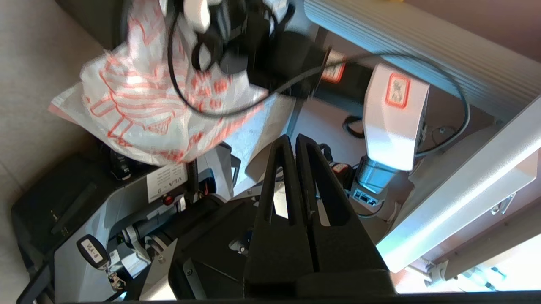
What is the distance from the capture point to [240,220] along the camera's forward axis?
499 mm

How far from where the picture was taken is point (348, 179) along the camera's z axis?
0.645 metres

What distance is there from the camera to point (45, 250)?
0.465 metres

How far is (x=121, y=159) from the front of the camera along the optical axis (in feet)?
1.629

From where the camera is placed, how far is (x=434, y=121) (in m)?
0.983

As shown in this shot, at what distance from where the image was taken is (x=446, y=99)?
37.37 inches

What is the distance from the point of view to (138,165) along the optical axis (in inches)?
20.23

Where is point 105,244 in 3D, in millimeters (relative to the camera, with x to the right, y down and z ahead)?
(-304, 165, 501)

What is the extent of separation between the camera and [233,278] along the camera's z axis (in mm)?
395

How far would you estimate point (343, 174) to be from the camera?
65.3cm
